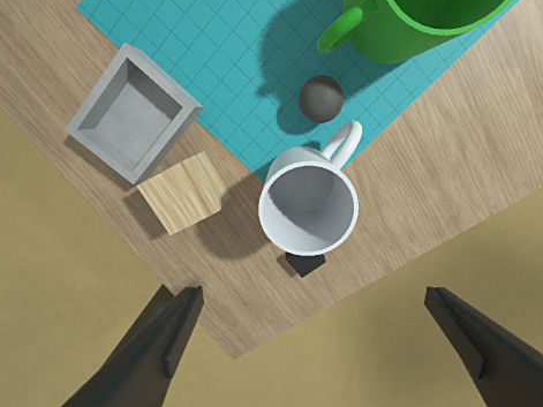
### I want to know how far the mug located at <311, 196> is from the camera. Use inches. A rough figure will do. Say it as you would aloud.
eleven inches

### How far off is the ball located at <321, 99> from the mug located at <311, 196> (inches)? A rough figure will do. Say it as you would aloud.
four inches

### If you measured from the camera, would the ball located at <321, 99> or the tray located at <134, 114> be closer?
the ball

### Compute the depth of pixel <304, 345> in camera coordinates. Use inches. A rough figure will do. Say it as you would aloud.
forty-six inches

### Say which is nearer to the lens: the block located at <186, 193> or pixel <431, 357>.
the block located at <186, 193>

